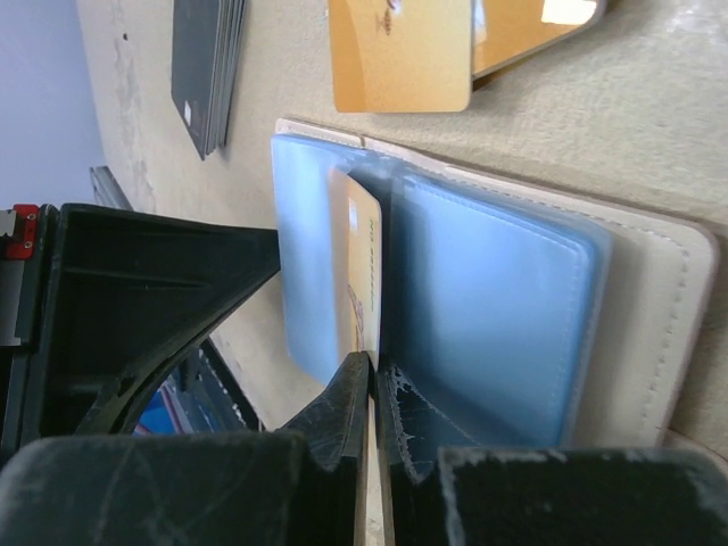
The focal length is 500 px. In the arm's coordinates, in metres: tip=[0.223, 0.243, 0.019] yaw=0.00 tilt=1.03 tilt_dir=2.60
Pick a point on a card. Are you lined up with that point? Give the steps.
Card: at (402, 40)
Where the gripper would land if lowered vertically: (415, 353)
Offset right in the image ~ 0.008 m (as if seen from straight overhead; perspective puts the point's pixel left of the landing spot)
Offset up in the image ~ 0.088 m
Image right, in the arm's axes = (cos(yaw), sin(yaw)) = (cos(0.00), sin(0.00)) = (1.000, 0.000)
Image up, in the arm's axes = (-sin(yaw), cos(yaw)) = (0.000, 1.000)
Move = offset right * image right + offset up * image up = 0.008 * (1.000, 0.000) + 0.088 * (0.000, 1.000) = (0.008, 0.088) m
Target = tip + move = (0.223, 0.243) + (0.008, 0.088) = (0.231, 0.331) m
Distance to move = sqrt(0.008**2 + 0.088**2) = 0.088 m
Lined up (within 0.02 m)? 0.088 >= 0.02, so no
